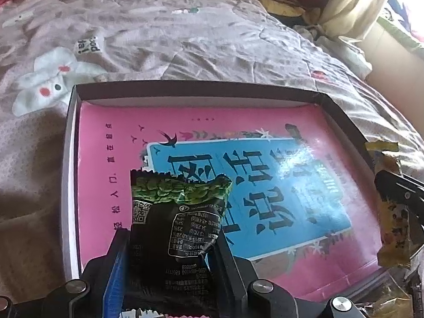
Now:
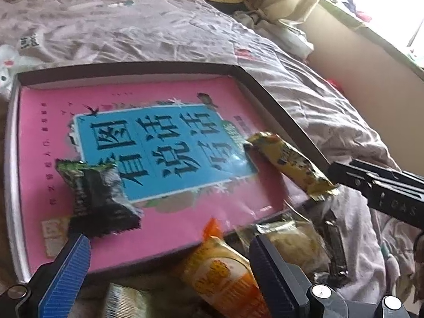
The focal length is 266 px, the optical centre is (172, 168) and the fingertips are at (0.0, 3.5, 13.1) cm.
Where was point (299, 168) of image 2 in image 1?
[393, 221]
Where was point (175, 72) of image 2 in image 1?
[260, 97]
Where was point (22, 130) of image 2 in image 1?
[82, 158]
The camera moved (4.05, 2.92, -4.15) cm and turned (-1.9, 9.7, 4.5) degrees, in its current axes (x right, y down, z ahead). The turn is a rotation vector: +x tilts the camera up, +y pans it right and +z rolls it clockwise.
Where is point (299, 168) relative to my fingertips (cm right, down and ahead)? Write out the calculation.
Same point in image 1: (393, 221)
Lens distortion: too large to triangulate
Depth by eye: about 23.3 cm
Right of the camera: about 12.2 cm
Down from the camera: about 0.1 cm
Offset = (right, down, depth) - fingertips = (12.2, 0.1, 23.3) - (0.0, 3.5, 13.1) = (12.2, -3.4, 10.2) cm
Between the fingers? no
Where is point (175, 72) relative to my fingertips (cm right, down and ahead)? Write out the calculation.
Same point in image 1: (260, 97)
Lens distortion: too large to triangulate
Depth by eye: about 32.9 cm
Right of the camera: about 0.4 cm
Down from the camera: about -12.4 cm
Offset = (right, down, depth) - fingertips = (0.4, -12.4, 32.9) - (0.0, 3.5, 13.1) = (0.4, -15.9, 19.8) cm
Between the fingers? no
